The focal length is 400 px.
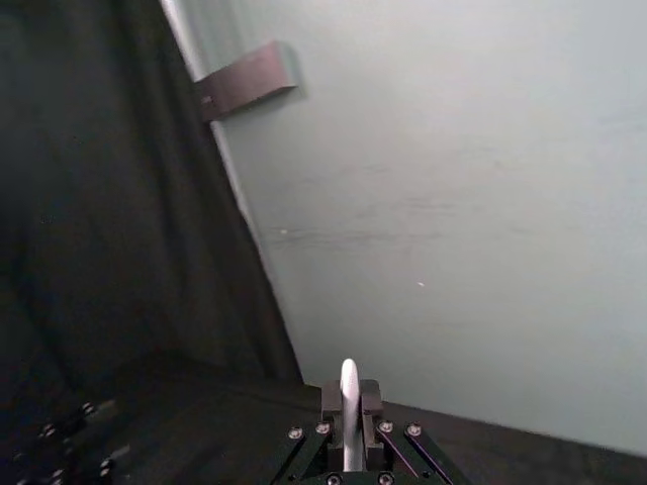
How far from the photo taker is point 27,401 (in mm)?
779

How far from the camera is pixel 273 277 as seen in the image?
40.76 inches

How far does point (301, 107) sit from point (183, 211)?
0.375 meters

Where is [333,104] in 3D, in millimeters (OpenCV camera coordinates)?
(19, -267, 764)

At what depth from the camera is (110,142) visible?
0.845 m

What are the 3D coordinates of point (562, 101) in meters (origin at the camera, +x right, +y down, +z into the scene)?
(0.339, -0.201, 0.559)

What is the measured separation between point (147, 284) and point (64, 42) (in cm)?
52.5

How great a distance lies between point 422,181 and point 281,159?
1.070 ft

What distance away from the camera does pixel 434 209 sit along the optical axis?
2.383ft

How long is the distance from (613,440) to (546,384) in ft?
0.440

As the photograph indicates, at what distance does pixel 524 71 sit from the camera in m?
0.571

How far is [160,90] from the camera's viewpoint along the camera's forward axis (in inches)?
34.87

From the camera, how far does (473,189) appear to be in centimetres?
67.4

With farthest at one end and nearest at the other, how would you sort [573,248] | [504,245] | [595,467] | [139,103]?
[139,103] → [504,245] → [573,248] → [595,467]

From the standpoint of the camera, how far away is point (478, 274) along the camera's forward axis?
2.365 feet

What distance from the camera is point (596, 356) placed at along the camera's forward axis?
657 mm

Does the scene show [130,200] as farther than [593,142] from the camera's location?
Yes

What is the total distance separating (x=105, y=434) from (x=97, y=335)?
0.279 m

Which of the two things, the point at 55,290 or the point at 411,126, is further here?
the point at 55,290

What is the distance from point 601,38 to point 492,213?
10.91 inches

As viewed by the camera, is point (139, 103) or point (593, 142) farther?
point (139, 103)

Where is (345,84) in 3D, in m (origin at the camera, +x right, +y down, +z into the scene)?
(0.041, -0.294, 0.735)

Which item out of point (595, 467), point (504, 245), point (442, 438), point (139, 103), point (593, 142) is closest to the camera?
point (595, 467)
